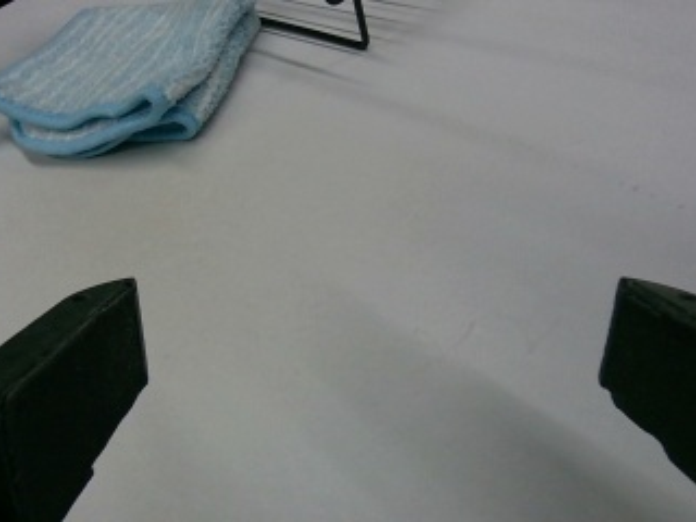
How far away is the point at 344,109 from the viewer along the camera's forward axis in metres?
0.24

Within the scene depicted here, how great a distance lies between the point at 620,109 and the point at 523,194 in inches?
2.42

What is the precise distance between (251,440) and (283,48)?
242 mm

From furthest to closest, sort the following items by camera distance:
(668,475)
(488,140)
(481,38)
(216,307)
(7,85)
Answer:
1. (7,85)
2. (481,38)
3. (488,140)
4. (216,307)
5. (668,475)

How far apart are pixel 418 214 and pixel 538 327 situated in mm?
63

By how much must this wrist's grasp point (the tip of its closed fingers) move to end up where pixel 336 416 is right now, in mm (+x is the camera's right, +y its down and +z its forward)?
(-8, 41, 30)

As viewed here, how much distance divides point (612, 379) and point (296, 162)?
167mm

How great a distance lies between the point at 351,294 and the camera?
16.9 centimetres

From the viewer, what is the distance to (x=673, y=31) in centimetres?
22.1

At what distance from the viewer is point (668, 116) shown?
0.19 meters

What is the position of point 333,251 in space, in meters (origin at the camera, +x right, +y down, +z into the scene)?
(-0.006, -0.004, 0.184)

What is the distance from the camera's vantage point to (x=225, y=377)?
15.9cm

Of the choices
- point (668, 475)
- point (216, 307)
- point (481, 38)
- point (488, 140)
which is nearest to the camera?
point (668, 475)

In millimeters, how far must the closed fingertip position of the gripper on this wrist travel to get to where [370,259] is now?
65

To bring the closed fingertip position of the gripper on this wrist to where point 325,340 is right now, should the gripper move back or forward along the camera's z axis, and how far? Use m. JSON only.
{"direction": "forward", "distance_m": 0.047}

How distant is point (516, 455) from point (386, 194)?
0.358ft

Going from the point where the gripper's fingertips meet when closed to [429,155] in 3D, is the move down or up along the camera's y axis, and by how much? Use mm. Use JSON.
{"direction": "up", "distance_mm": 52}

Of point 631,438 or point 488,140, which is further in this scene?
point 488,140

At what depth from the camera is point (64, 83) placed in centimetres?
27.9

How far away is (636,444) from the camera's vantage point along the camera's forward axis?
122 millimetres

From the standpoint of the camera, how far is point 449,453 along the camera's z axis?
0.427 ft

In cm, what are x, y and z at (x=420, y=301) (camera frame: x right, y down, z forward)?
(2.5, 1.4, 16.2)

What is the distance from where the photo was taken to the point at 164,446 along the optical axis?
0.486 ft

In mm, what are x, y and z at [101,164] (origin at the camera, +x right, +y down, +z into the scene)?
(-140, -55, 261)

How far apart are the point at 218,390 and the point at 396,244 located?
0.08 m

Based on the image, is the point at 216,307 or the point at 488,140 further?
the point at 488,140

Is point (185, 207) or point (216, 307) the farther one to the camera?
point (185, 207)
